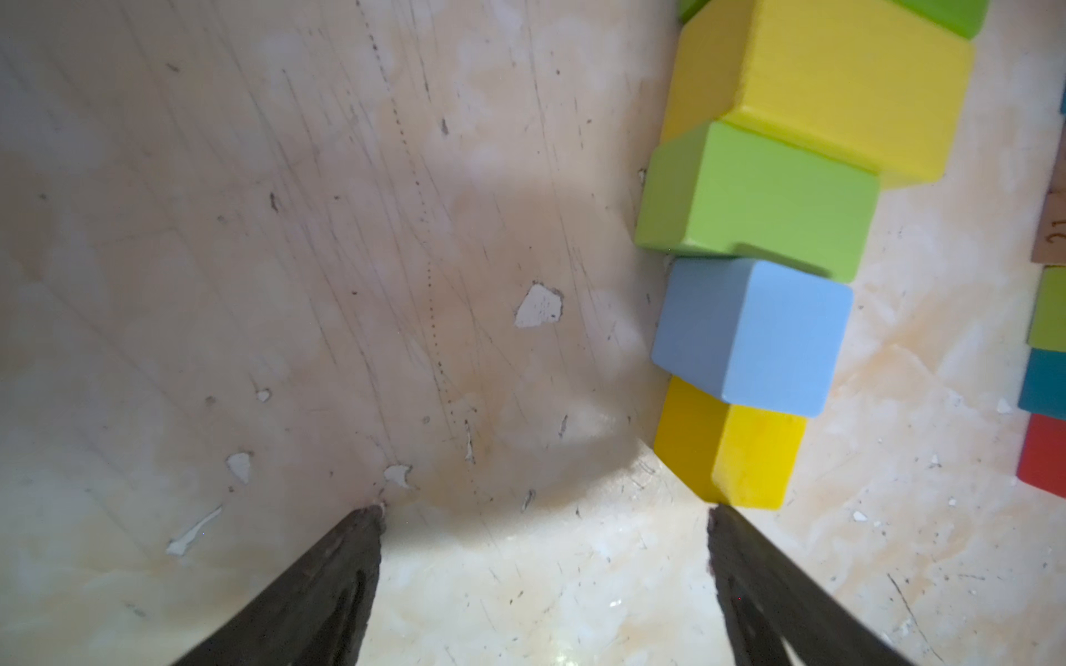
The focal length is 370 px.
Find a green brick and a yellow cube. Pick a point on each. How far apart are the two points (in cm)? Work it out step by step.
Green brick: at (742, 195), depth ≈ 8.0 cm
Yellow cube: at (845, 77), depth ≈ 7.7 cm
Difference in the image plane ≈ 3.0 cm
Depth difference = 8.0 - 7.7 = 0.3 cm
Total distance = √(difference in the image plane² + depth difference²) = √(3.0² + 0.3²) = 3.0 cm
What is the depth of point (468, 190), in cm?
8.9
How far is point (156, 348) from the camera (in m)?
0.079
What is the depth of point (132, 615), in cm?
8.6
